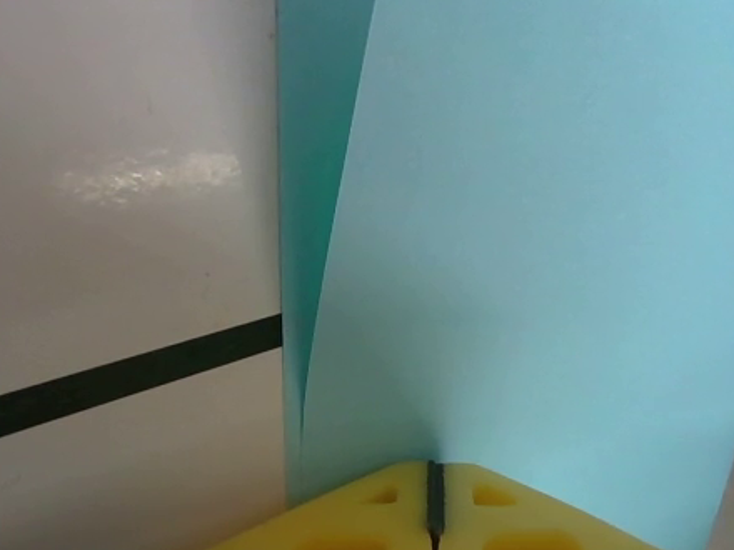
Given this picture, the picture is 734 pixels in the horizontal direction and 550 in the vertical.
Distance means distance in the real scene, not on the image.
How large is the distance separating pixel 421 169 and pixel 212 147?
0.088 feet

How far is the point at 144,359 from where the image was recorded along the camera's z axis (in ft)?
0.235

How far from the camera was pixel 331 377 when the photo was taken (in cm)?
8.4

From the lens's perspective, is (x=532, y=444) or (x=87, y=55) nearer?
(x=87, y=55)

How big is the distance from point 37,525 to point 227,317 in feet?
0.089

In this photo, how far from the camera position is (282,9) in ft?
0.242

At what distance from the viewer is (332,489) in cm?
8.7

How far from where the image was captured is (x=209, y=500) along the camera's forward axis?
0.078 metres

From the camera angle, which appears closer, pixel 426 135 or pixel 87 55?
pixel 87 55

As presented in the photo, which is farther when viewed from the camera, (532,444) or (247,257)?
(532,444)

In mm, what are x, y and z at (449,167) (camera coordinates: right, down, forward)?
(11, -14, 87)

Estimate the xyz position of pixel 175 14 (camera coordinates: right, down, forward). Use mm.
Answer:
(-19, -27, 68)

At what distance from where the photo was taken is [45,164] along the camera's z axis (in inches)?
2.51

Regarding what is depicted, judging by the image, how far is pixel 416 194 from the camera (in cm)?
8.5

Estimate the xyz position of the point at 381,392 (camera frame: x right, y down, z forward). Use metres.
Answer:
(0.002, 0.016, 0.088)

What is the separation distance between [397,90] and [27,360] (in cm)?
5.0

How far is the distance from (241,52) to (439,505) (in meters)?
0.056

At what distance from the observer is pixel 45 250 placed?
0.065 m

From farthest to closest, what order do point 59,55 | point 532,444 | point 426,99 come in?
1. point 532,444
2. point 426,99
3. point 59,55

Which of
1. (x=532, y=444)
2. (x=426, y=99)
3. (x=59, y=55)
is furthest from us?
(x=532, y=444)

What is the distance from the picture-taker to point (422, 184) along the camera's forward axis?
86 mm

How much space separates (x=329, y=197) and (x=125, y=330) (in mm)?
27

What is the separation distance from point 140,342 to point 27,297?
0.46 inches
